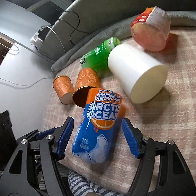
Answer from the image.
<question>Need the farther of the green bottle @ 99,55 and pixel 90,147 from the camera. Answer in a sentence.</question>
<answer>Between the green bottle @ 99,55 and pixel 90,147, the greater distance from the camera belongs to the green bottle @ 99,55.</answer>
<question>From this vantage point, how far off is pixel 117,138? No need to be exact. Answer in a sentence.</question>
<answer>Pixel 117,138 appears at a camera distance of 16 centimetres.</answer>
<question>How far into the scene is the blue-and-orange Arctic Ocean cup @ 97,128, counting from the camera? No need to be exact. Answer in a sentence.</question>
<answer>From the lens, the blue-and-orange Arctic Ocean cup @ 97,128 is about 13 centimetres away.</answer>
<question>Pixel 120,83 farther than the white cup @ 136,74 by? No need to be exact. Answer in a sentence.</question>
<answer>The front-to-back separation from the white cup @ 136,74 back to pixel 120,83 is 5 centimetres.</answer>
